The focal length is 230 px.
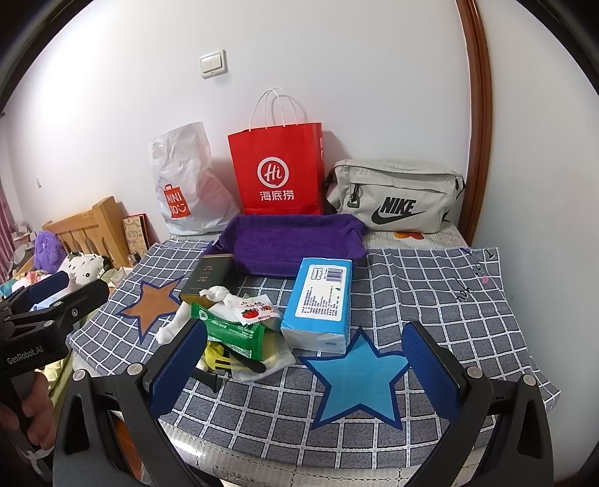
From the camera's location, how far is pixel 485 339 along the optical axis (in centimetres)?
27.7

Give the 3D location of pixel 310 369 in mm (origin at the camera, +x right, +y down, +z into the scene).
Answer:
(8, 161, 295)

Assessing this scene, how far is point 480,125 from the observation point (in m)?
0.453

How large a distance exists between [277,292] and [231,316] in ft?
0.439

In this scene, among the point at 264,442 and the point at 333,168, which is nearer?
the point at 264,442

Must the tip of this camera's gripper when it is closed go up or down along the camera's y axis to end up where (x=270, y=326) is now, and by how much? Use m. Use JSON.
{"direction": "down", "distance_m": 0.063}

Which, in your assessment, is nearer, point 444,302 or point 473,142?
point 444,302

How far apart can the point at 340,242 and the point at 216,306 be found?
0.321m

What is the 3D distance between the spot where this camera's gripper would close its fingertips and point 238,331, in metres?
0.190

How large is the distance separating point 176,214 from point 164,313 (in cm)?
31.5

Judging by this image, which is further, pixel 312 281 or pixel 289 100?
pixel 289 100

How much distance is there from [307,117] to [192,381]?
0.683m

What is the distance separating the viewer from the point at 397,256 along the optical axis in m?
0.493

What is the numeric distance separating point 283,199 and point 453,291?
470mm

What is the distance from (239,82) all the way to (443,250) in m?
0.735

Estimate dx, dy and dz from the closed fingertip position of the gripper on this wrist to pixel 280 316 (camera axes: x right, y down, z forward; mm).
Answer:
(-34, 49, 184)

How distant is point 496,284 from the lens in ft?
1.217

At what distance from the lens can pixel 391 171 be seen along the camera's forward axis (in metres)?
0.523

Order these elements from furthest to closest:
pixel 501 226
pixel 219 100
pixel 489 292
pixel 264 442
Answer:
pixel 219 100 → pixel 501 226 → pixel 489 292 → pixel 264 442

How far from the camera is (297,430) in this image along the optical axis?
22.4 centimetres

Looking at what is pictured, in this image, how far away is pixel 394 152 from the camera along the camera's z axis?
0.601m

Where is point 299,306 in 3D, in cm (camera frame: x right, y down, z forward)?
(-0.7, 7.5, 32.6)

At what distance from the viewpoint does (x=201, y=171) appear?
533 millimetres

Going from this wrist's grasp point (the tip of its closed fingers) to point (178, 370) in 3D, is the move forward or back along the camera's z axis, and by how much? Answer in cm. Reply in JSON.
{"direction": "back", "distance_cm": 5.4}

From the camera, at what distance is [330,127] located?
588 millimetres

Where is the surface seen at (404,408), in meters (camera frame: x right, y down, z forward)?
(0.127, 0.195, 0.226)

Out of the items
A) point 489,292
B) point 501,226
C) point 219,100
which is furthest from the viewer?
point 219,100
